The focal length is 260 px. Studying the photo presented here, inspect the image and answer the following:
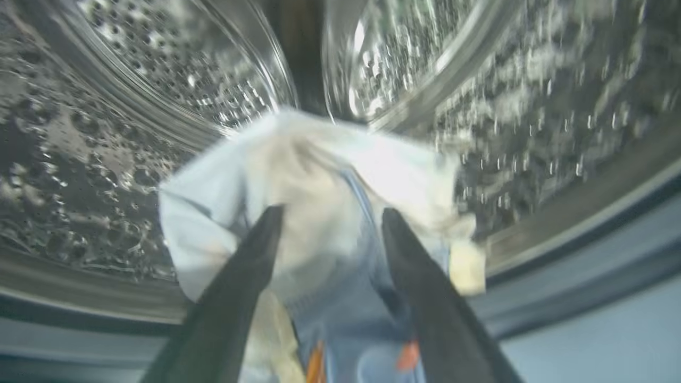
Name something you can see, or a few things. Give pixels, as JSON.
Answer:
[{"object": "perforated steel drum", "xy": [133, 106]}]

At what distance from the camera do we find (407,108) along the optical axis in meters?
0.345
